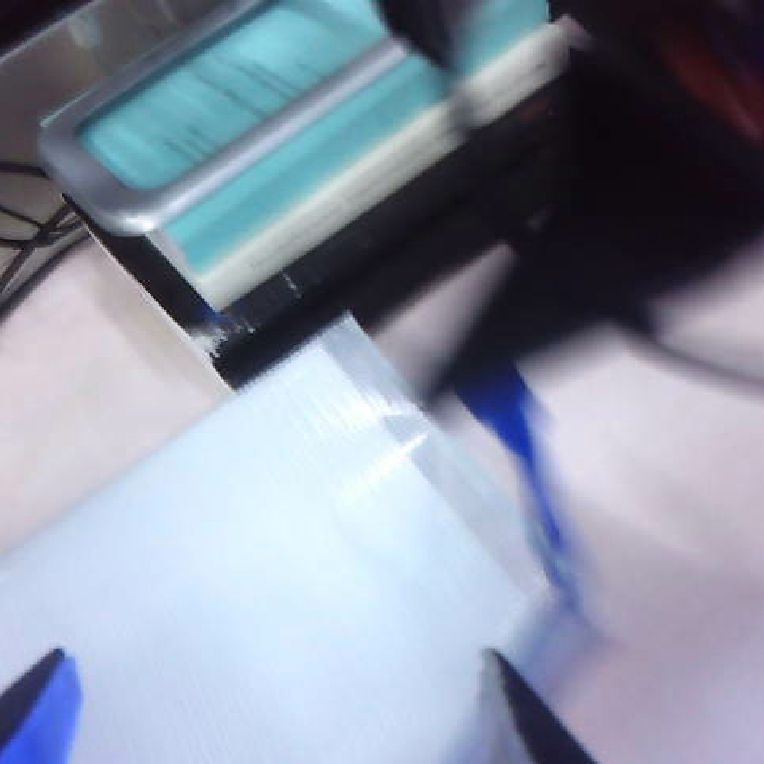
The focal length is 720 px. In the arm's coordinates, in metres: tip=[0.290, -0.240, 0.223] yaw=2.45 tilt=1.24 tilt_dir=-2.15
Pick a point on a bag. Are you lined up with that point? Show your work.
Bag: pixel (250, 575)
Spot straight below the gripper: below the picture
Error right in the picture ≈ -0.095 m
Error up in the picture ≈ 0.113 m
Picture right, in the arm's axes = (cos(yaw), sin(yaw)) = (cos(2.45), sin(2.45)) = (-0.770, 0.638)
Picture up, in the arm's axes = (-sin(yaw), cos(yaw)) = (-0.638, -0.770)
Move = error right × picture right + error up × picture up = -0.095 × (-0.770, 0.638) + 0.113 × (-0.638, -0.770) = (0.001, -0.148) m
Target = tip + move = (0.290, -0.240) + (0.001, -0.148) = (0.291, -0.388) m
Distance to move = √(0.001² + (-0.148)²) = 0.148 m
Lined up (within 0.02 m)? 0.148 ≥ 0.02, so no
